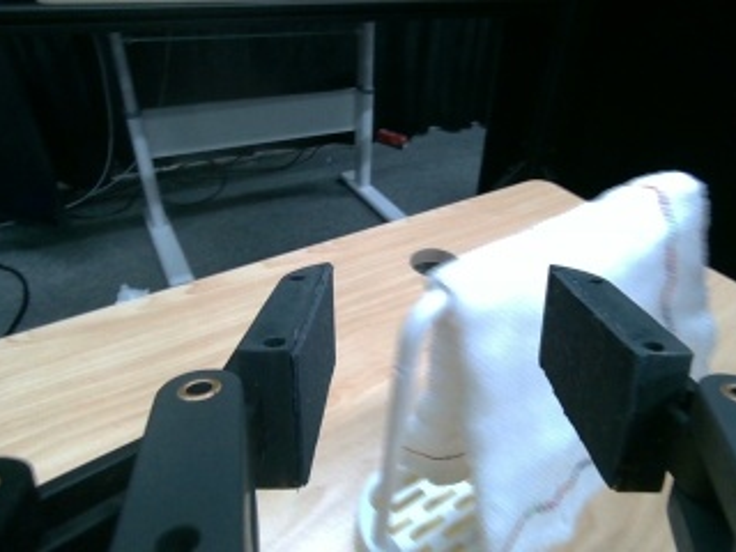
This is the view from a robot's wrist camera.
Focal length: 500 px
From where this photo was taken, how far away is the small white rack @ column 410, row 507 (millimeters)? 283 mm.
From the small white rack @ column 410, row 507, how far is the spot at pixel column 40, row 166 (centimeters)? 140.5 cm.
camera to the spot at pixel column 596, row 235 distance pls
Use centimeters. 18.1 cm.
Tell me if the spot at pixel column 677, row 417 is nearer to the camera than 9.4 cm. Yes.
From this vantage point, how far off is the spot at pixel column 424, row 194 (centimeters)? 196.1 cm.
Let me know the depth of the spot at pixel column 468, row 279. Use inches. 6.1 in.
